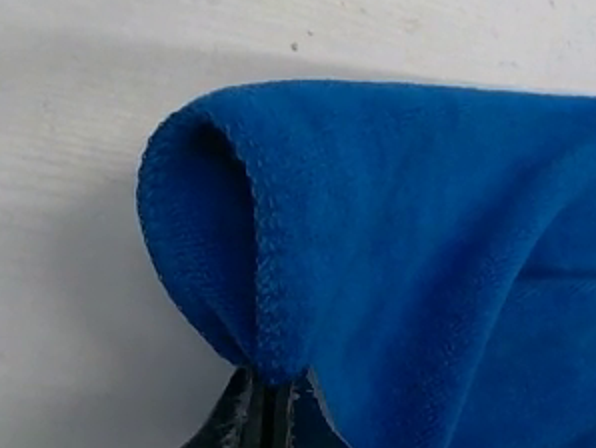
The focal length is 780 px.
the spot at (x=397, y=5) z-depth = 236 millimetres
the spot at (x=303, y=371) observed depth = 139 millimetres
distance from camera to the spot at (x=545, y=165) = 234 millimetres
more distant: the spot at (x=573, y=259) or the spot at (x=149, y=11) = the spot at (x=573, y=259)
